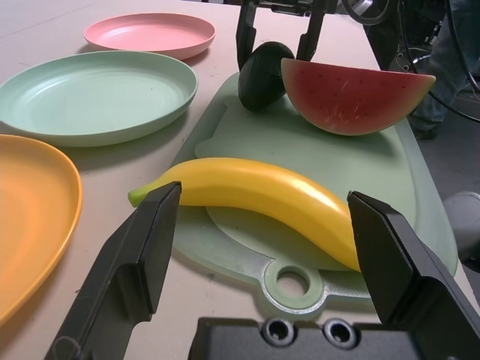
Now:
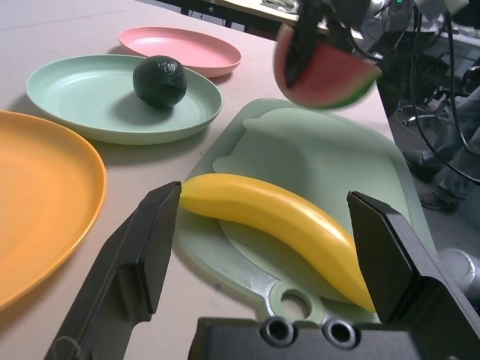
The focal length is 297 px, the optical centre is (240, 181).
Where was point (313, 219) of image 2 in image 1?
[299, 190]
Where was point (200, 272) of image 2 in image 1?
[191, 264]
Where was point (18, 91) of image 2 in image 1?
out of view
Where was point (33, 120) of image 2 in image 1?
[1, 138]
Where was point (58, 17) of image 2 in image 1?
[21, 25]
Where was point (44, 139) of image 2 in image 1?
[17, 155]
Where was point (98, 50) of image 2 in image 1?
[68, 51]
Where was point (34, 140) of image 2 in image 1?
[7, 159]
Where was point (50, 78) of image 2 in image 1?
[17, 91]
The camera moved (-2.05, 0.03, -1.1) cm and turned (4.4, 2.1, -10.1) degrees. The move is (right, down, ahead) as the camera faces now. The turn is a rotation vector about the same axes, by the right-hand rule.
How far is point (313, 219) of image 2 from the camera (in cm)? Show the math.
Match in image 1: (299, 190)
Lens distortion: small
Corrected for the turn = (299, 190) rotated by (-4.4, -2.1, 10.1) degrees = (284, 222)
Disparity in x = 284 - 313 = -29 px
Pixels from centre = 284 - 240 = 44 px
Depth = (focal length * move right - pixels from centre * move ahead) / disparity = (297 * (-2.05) - 44 * (-1.1)) / (-29) = (-608.85 - (-48.4)) / (-29) = -560.45 / (-29) = 19.3 cm
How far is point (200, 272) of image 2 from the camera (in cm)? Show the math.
Match in image 1: (191, 264)
Lens distortion: small
Corrected for the turn = (191, 264) rotated by (-4.4, -2.1, 10.1) degrees = (162, 279)
Disparity in x = 162 - 200 = -38 px
Pixels from centre = 162 - 240 = -78 px
Depth = (focal length * move right - pixels from centre * move ahead) / disparity = (297 * (-2.05) - (-78) * (-1.1)) / (-38) = (-608.85 - 85.8) / (-38) = -694.65 / (-38) = 18.3 cm
